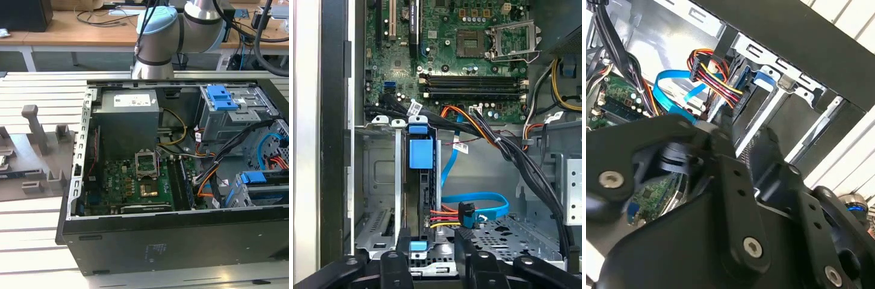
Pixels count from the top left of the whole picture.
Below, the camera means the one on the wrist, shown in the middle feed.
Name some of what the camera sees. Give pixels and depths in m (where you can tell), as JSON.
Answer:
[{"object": "silver drive cage", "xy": [397, 180], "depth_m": 0.215}, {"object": "disk", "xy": [421, 180], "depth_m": 0.220}, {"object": "blue data cable", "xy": [480, 201]}]

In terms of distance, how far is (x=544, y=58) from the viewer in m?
0.361

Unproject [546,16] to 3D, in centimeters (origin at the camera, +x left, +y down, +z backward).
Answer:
(-14.7, -17.5, -33.6)

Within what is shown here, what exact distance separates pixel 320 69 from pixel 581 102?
378mm

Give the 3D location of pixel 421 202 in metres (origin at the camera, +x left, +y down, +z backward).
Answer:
(0.015, 0.054, -0.219)

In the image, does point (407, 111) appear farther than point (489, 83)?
No

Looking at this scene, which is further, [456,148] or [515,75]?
[515,75]

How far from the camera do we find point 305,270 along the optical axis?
353mm

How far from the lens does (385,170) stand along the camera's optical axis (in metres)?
0.365

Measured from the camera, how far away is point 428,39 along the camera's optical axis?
36.0 cm

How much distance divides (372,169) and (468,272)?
0.276m

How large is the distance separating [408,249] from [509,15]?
1.231ft

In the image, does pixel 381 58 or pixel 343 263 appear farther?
pixel 381 58

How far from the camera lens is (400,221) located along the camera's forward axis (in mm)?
217

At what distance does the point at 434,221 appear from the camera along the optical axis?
217 millimetres

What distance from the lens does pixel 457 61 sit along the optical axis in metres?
0.363

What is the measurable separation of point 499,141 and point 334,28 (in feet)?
0.722

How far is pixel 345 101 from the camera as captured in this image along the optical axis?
19.7cm
